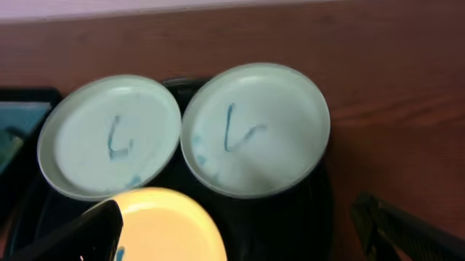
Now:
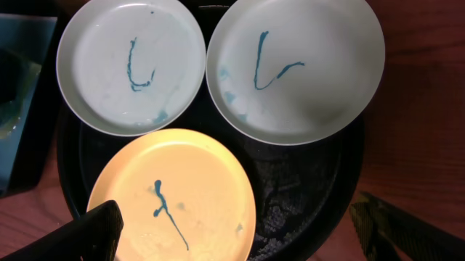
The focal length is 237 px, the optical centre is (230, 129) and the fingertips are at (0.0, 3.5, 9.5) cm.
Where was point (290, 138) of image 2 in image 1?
[258, 192]
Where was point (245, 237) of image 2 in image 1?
out of view
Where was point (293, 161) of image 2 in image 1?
[265, 217]
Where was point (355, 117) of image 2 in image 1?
[315, 165]
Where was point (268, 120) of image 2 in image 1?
[238, 177]
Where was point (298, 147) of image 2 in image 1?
[267, 200]
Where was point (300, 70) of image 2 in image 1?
[264, 132]
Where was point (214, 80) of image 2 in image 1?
[188, 146]
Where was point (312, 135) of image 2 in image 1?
[278, 187]
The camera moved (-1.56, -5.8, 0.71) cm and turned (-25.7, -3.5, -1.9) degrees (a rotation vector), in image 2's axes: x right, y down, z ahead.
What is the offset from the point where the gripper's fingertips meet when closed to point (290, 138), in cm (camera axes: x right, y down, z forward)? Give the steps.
In image 1: (258, 192)
Lens distortion: small
Without the rotation = (258, 192) rotated by (25.7, 3.5, 1.9) degrees = (272, 85)
Disparity in y = 85 - 138 = -53 px
Pixels from centre = 85 - 129 = -44 px
Depth = (focal length * move down - pixels from centre * move ahead) / disparity = (237 * (-5.8) - (-44) * 0.71) / (-53) = (-1374.6 - (-31.24)) / (-53) = -1343.36 / (-53) = 25.3 cm
Right of the camera = (x - centre x) * depth / focal length = (290 - 230) * 25.3 / 237 = 6.4 cm
Down from the camera = (y - centre y) * depth / focal length = (138 - 129) * 25.3 / 237 = 1.0 cm
Offset = (right, down, depth) - fingertips = (6.4, 1.0, 25.3) - (0.0, 3.5, 9.5) = (6.4, -2.5, 15.8) cm
Between the fingers? no
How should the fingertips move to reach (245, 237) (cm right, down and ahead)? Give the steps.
In image 1: out of view, so can't triangulate
Depth by eye ≈ 24.4 cm
Right of the camera = (x - centre x) * depth / focal length = (245 - 230) * 24.4 / 237 = 1.5 cm
Down from the camera = (y - centre y) * depth / focal length = (237 - 129) * 24.4 / 237 = 11.1 cm
Offset = (right, down, depth) - fingertips = (1.5, 11.1, 24.4) - (0.0, 3.5, 9.5) = (1.5, 7.6, 14.9) cm
Between the fingers? no
